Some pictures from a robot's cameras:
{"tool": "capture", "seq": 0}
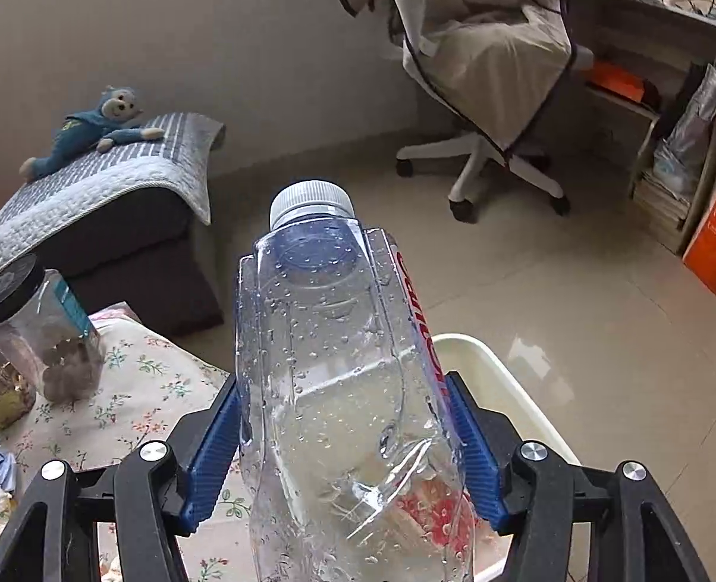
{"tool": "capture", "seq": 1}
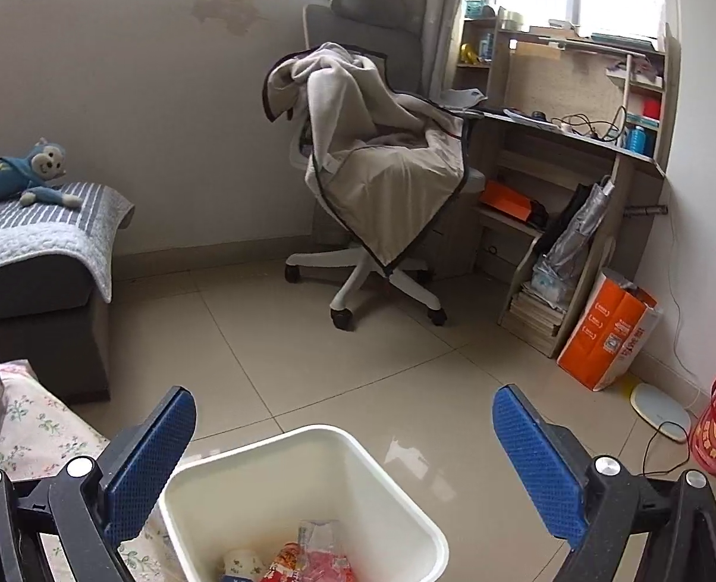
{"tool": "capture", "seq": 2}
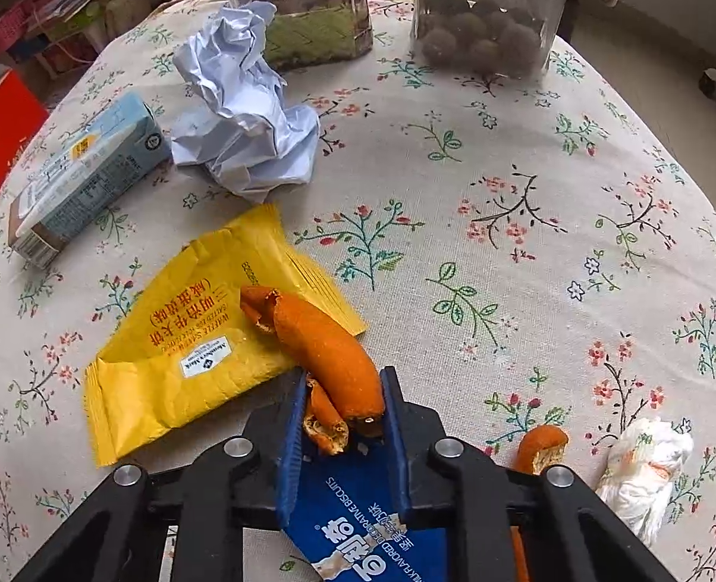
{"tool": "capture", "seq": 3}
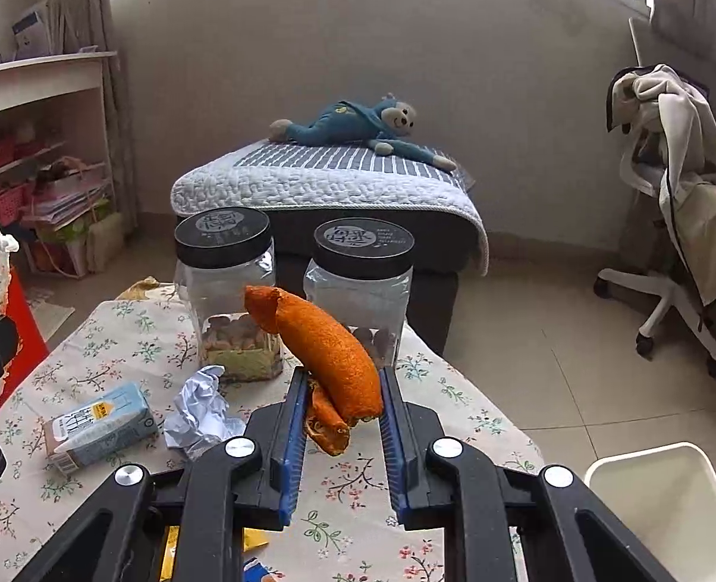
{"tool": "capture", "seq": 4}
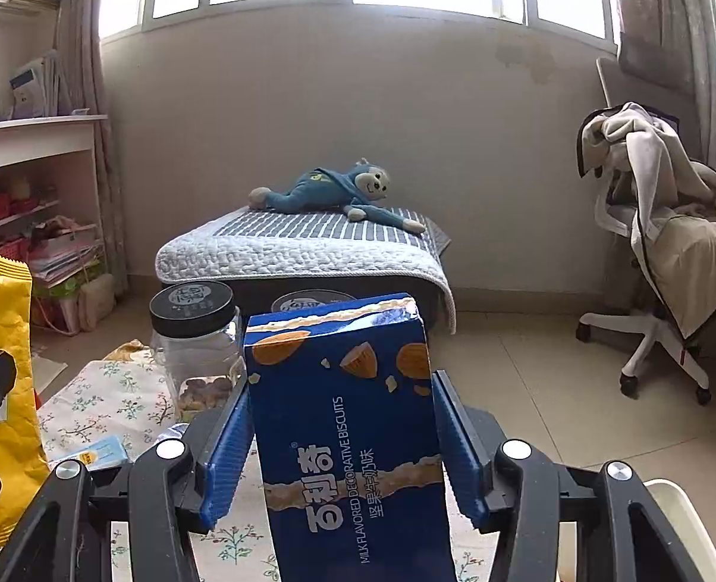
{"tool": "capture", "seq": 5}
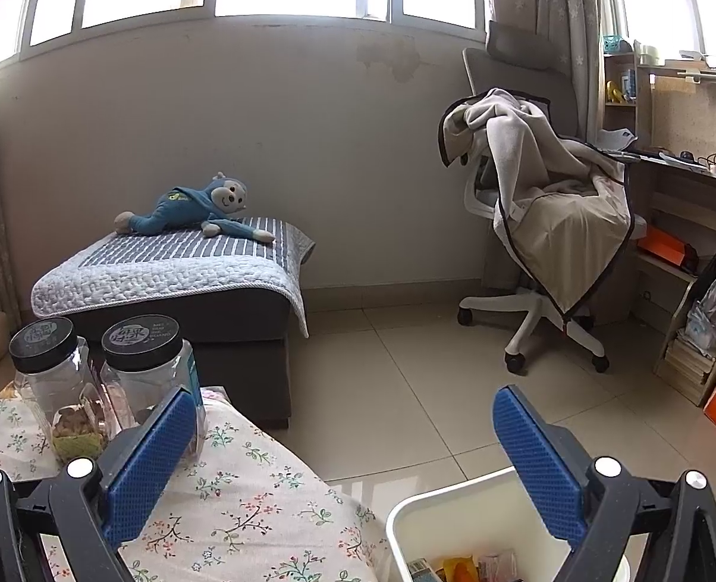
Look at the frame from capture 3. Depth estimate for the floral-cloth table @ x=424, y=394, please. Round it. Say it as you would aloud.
thirty-eight centimetres

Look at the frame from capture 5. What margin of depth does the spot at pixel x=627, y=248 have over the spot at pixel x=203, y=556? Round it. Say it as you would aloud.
ninety-three centimetres

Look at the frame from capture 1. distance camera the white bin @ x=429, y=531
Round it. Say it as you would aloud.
twenty-nine centimetres

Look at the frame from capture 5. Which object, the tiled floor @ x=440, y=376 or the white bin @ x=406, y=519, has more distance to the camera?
the tiled floor

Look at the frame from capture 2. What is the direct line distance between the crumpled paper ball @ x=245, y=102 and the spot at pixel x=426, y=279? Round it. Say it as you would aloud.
ten centimetres

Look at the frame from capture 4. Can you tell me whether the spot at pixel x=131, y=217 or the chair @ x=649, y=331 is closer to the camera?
the chair @ x=649, y=331

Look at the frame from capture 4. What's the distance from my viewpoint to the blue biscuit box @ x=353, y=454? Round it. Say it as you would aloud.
ten centimetres

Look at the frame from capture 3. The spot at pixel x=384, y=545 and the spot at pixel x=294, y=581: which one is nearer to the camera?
the spot at pixel x=294, y=581

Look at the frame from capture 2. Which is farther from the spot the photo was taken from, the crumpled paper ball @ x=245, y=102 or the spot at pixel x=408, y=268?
the spot at pixel x=408, y=268

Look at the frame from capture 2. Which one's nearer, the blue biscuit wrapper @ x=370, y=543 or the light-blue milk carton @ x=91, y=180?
the blue biscuit wrapper

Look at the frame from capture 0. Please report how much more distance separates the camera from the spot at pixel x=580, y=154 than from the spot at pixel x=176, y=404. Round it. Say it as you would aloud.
ninety-one centimetres

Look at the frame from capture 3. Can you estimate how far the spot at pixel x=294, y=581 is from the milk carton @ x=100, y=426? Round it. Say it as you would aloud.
twenty-one centimetres

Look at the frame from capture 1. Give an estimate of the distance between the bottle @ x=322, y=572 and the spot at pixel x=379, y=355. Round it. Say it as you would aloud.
sixty-five centimetres

